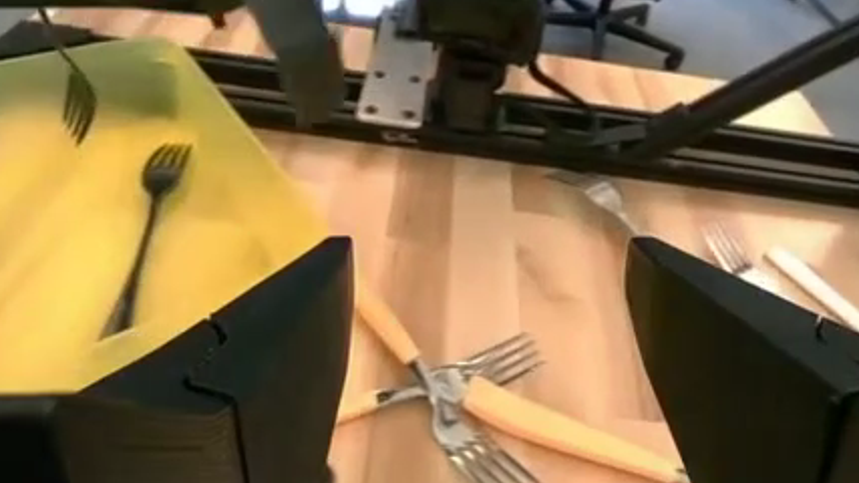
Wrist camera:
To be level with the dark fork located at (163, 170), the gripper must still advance 31.2 cm.
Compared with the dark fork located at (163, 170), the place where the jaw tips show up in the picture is lower.
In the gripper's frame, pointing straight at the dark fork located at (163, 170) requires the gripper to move down.
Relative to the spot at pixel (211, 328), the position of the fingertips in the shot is higher.
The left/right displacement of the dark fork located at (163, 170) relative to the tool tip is 19.2 cm to the left.
